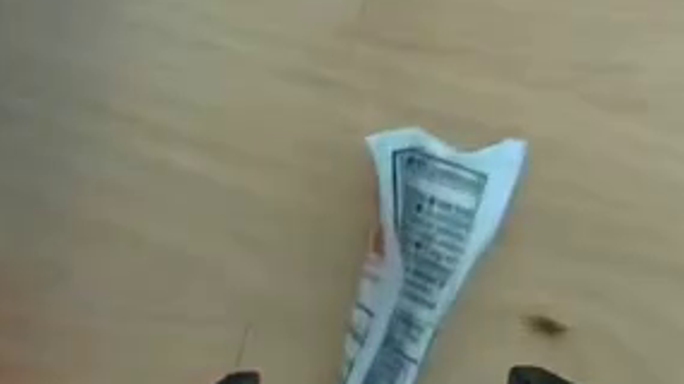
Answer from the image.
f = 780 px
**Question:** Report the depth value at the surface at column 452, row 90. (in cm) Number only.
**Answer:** 11.4

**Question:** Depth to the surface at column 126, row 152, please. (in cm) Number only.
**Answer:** 11.8

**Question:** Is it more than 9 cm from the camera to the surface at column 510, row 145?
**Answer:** yes

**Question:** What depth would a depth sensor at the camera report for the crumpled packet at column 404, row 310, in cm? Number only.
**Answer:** 11.7

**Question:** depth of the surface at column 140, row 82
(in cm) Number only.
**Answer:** 11.6

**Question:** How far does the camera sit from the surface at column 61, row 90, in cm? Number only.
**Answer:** 11.7

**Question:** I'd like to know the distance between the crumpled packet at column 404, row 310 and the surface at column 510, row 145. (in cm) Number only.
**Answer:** 2.9

